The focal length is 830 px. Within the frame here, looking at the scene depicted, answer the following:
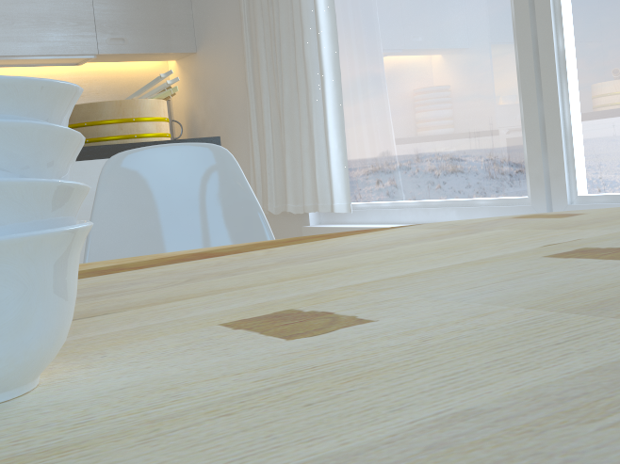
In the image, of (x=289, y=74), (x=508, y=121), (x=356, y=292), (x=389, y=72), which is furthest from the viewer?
(x=289, y=74)

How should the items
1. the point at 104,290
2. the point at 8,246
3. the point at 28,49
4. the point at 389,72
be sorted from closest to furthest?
the point at 8,246 < the point at 104,290 < the point at 389,72 < the point at 28,49

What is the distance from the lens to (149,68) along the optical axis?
4993 millimetres

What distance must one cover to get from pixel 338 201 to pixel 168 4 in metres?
1.77

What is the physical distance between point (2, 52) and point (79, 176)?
84.8 inches

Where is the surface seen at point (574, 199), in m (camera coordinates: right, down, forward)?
(0.89, -0.11, 2.88)

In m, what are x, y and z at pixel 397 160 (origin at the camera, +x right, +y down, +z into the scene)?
(0.37, -0.31, 3.61)

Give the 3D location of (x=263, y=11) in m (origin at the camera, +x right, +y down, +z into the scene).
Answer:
(-0.23, -1.06, 3.99)

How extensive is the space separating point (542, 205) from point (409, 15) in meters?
1.00

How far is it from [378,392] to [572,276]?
1.02ft

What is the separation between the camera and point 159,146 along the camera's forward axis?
1629 mm

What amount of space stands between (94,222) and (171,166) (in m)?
0.19

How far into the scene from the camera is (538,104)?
2.93 metres

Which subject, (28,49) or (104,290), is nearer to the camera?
(104,290)

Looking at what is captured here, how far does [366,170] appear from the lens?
3787 mm

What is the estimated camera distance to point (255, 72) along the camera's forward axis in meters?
4.14

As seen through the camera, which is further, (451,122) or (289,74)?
(289,74)

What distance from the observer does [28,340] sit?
0.39m

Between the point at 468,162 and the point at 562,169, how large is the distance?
46 centimetres

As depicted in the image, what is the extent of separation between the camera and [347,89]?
3.82 m

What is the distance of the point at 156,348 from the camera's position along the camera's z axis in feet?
1.63

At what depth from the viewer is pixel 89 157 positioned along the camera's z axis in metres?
2.33

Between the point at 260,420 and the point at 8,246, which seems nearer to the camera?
the point at 260,420
